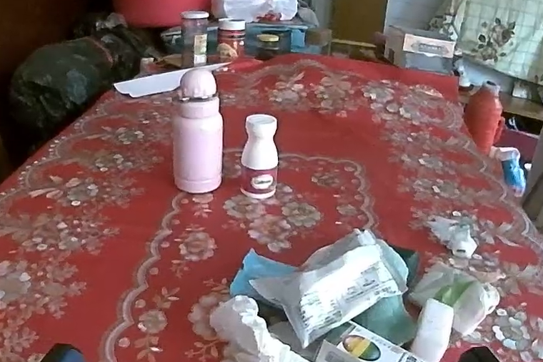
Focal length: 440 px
**Question:** Distance of the pink flask from the lens?
A: 77.0 inches B: 49.8 inches C: 20.8 inches D: 32.2 inches
**Answer:** C

**Question:** What width must the gripper clear to close on the pink flask?
A: 2.5 inches B: 1.4 inches C: 4.7 inches D: 8.7 inches
**Answer:** A

**Question:** what depth is the white bottle at pixel (259, 158) at
A: 5.7 inches B: 44.0 inches C: 22.2 inches D: 11.2 inches
**Answer:** C

